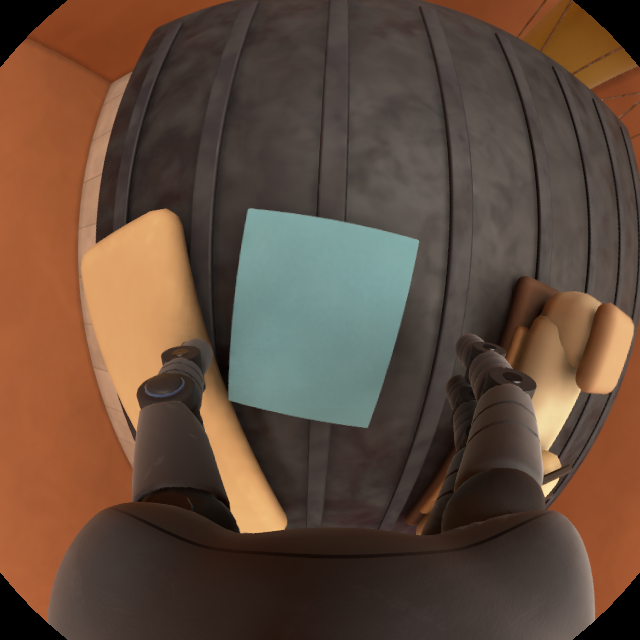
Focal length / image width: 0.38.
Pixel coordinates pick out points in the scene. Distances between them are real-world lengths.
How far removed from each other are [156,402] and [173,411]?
11 mm

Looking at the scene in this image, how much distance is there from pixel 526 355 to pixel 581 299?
0.067m

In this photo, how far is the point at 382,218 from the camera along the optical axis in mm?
170

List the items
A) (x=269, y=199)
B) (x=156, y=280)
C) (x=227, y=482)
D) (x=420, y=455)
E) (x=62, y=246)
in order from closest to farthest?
(x=156, y=280) < (x=269, y=199) < (x=227, y=482) < (x=420, y=455) < (x=62, y=246)

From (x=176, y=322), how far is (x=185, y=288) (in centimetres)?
2.6

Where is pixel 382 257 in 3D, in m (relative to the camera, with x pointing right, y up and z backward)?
(0.038, 0.038, -0.143)

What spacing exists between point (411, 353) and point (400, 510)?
22.7cm

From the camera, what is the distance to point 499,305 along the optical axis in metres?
0.179

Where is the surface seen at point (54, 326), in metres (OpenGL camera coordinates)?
(-1.519, -0.037, -0.810)

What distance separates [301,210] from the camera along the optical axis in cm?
17.1

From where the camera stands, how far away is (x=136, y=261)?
0.478 ft

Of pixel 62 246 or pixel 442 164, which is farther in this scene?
pixel 62 246

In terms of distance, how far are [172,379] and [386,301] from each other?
0.126m

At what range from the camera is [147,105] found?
14.1 cm

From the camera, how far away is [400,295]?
0.487 feet

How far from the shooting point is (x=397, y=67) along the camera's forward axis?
0.130 m

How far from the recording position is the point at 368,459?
0.225 meters

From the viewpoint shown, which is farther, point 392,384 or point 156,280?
point 392,384

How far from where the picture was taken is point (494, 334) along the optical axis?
186 mm

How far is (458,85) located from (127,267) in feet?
1.075

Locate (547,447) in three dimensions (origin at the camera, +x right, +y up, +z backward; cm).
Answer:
(21.7, -12.1, -13.9)

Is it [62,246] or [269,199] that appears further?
[62,246]

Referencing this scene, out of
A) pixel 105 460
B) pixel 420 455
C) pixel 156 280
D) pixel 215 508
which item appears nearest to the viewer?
pixel 215 508
